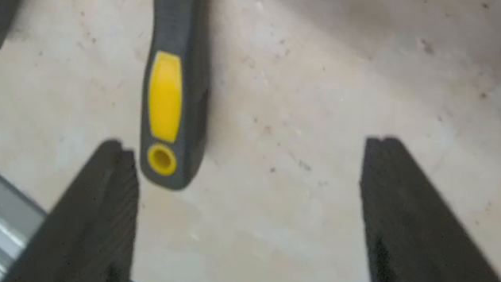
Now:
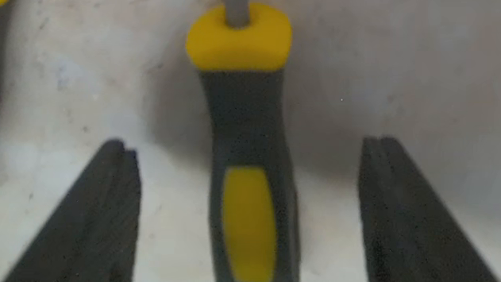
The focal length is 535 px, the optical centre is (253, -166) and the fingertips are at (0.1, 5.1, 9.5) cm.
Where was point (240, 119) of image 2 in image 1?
[172, 20]
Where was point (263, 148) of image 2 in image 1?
[185, 46]
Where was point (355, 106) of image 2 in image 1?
[257, 39]
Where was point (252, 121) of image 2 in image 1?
[179, 23]
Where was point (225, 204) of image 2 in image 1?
[153, 76]
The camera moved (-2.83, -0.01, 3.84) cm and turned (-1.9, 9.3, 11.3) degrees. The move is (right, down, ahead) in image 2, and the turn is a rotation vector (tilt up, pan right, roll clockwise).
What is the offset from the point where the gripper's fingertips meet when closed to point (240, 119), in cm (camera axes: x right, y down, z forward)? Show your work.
Match in image 1: (172, 20)
Lens distortion: small
With the camera's turn undone = (172, 20) rotated by (1.9, -9.3, -11.3) degrees = (120, 27)
Disparity in x = 120 - 240 = -120 px
Pixels from centre = 120 - 253 = -133 px
Depth = (focal length × move right - pixels from centre × move ahead) / disparity = (535 × (-2.83) - (-133) × 3.84) / (-120) = (-1514.05 - (-510.72)) / (-120) = -1003.33 / (-120) = 8.4 cm
Right of the camera ≈ -0.2 cm
Down from the camera ≈ 4.1 cm
Offset = (right, down, depth) - fingertips = (-0.2, 4.1, 8.4) - (0.1, 5.1, 9.5) = (-0.3, -1.0, -1.1) cm
Between the fingers? maybe
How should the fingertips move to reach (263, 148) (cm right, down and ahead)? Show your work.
Match in image 1: (185, 46)
Lens distortion: small
With the camera's turn undone = (185, 46) rotated by (1.9, -9.3, -11.3) degrees = (139, 49)
Disparity in x = 139 - 263 = -124 px
Pixels from centre = 139 - 253 = -114 px
Depth = (focal length × move right - pixels from centre × move ahead) / disparity = (535 × (-2.83) - (-114) × 3.84) / (-124) = (-1514.05 - (-437.76)) / (-124) = -1076.29 / (-124) = 8.7 cm
Right of the camera ≈ 0.2 cm
Down from the camera ≈ 4.7 cm
Offset = (right, down, depth) - fingertips = (0.2, 4.7, 8.7) - (0.1, 5.1, 9.5) = (0.1, -0.4, -0.8) cm
Between the fingers? yes
